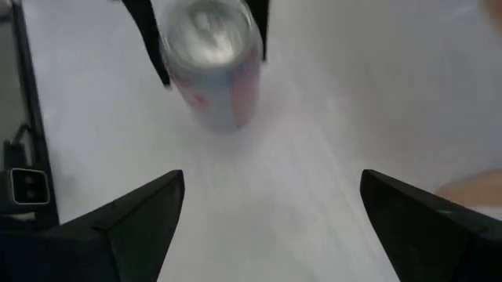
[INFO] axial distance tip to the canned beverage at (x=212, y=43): 6.8 cm.
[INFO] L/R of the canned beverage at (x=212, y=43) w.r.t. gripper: Left.
